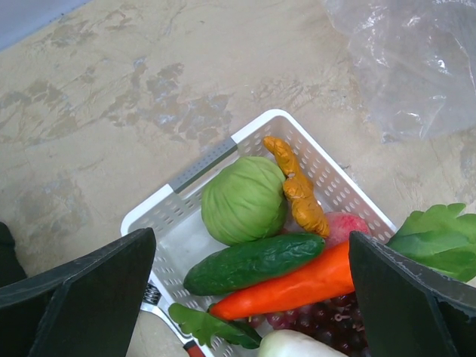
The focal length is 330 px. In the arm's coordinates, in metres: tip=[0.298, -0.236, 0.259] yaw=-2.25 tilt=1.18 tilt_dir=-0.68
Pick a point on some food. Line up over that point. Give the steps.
Food: pixel (247, 263)
Spot straight below the gripper: (259, 266)
Gap right in the image ~ -0.010 m
Gap up in the image ~ 0.002 m
Image right, in the arm's axes = (cos(yaw), sin(yaw)) = (cos(-2.25), sin(-2.25)) = (-0.628, -0.778)
Image up, in the arm's axes = (-sin(yaw), cos(yaw)) = (0.778, -0.628)
Move = gap right * image right + gap up * image up = -0.010 * (-0.628, -0.778) + 0.002 * (0.778, -0.628) = (0.008, 0.007) m
Goal = tip + move = (0.298, -0.236) + (0.008, 0.007) = (0.306, -0.229) m
Length of the move = sqrt(0.008**2 + 0.007**2) = 0.011 m
Already lined up (within 0.02 m)? 0.011 < 0.02, so yes
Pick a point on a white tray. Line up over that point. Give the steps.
White tray: pixel (167, 213)
Spot straight below the gripper: (259, 266)
Gap right in the image ~ -0.102 m
Gap up in the image ~ 0.059 m
Image right, in the arm's axes = (cos(yaw), sin(yaw)) = (cos(-2.25), sin(-2.25)) = (-0.628, -0.778)
Image up, in the arm's axes = (-sin(yaw), cos(yaw)) = (0.778, -0.628)
Move = gap right * image right + gap up * image up = -0.102 * (-0.628, -0.778) + 0.059 * (0.778, -0.628) = (0.110, 0.042) m
Goal = tip + move = (0.298, -0.236) + (0.110, 0.042) = (0.408, -0.194) m
Length of the move = sqrt(0.110**2 + 0.042**2) = 0.118 m
Already lined up (within 0.02 m)? 0.118 >= 0.02, so no
